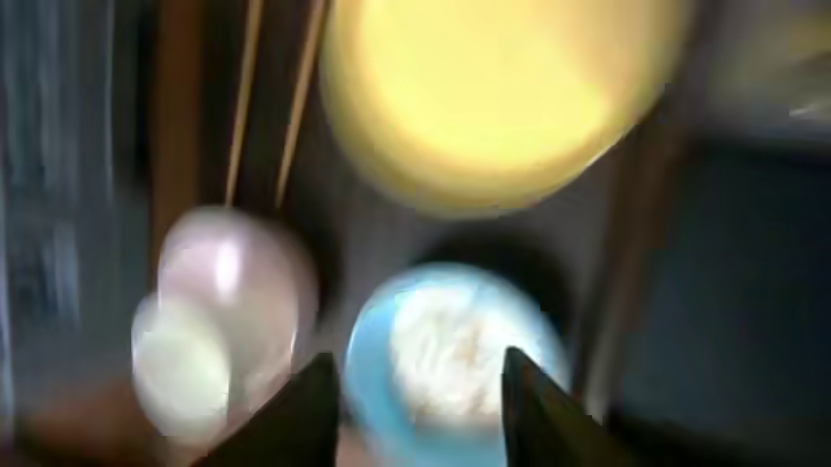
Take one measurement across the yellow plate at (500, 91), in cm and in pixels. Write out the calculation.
True size: about 19.4 cm
Opposite edges: (326, 108), (648, 108)
Size in pixels = 648 - 326 = 322 px
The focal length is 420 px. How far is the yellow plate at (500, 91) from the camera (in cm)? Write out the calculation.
Depth = focal length * true size / size in pixels = 420 * 19.4 / 322 = 25.3 cm
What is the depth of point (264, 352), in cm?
25.5
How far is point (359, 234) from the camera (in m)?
0.29
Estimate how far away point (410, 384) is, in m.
0.28
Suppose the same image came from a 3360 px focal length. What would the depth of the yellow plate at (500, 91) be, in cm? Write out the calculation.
Depth = focal length * true size / size in pixels = 3360 * 19.4 / 322 = 202.4 cm
